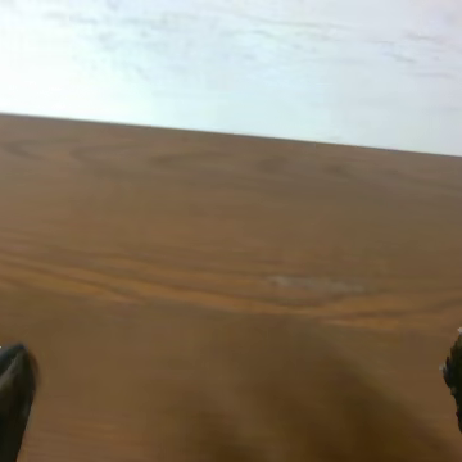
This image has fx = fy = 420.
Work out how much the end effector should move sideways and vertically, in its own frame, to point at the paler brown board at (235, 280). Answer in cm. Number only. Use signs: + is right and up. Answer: (0.3, -11.8)
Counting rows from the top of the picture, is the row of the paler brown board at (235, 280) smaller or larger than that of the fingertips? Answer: smaller
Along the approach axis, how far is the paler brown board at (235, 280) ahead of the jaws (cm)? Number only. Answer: 23.7
